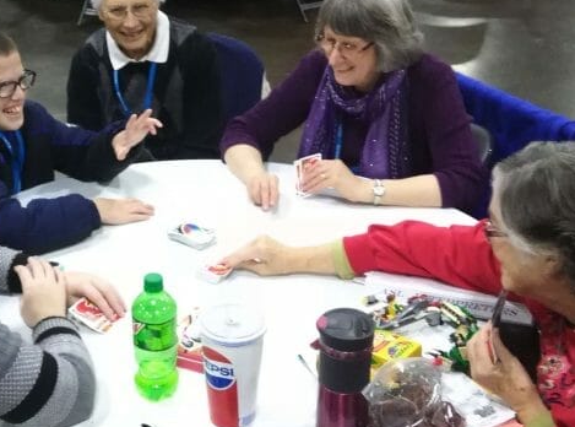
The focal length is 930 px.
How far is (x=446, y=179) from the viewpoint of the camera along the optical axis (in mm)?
2343

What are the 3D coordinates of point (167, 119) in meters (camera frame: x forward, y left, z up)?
(2.85, 0.37, 0.29)

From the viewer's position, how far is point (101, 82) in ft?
9.14

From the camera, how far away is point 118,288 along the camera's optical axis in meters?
1.89

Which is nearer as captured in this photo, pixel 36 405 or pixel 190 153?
pixel 36 405

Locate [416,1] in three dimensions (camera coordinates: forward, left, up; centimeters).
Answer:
(642, -86, 143)

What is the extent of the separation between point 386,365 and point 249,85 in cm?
163

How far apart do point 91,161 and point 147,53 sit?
53 centimetres

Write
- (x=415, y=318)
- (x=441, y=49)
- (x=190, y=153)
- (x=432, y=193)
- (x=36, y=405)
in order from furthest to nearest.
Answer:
(x=441, y=49), (x=190, y=153), (x=432, y=193), (x=415, y=318), (x=36, y=405)

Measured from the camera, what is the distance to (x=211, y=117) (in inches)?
113

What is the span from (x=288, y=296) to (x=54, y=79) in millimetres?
3593

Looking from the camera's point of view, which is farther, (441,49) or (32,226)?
(441,49)

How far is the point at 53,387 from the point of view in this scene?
1.46 metres

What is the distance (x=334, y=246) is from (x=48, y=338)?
2.12 feet

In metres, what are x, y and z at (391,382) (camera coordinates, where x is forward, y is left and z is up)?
(1.51, -0.16, -0.26)

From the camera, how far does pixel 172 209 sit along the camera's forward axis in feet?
7.37

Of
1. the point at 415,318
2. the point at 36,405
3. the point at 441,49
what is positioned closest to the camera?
the point at 36,405

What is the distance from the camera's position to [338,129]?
2618 mm

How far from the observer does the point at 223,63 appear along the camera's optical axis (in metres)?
2.99

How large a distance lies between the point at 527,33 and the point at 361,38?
3.83m

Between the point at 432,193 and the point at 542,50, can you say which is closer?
the point at 432,193

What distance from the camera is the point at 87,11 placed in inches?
230

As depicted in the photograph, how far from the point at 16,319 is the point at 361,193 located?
0.90m
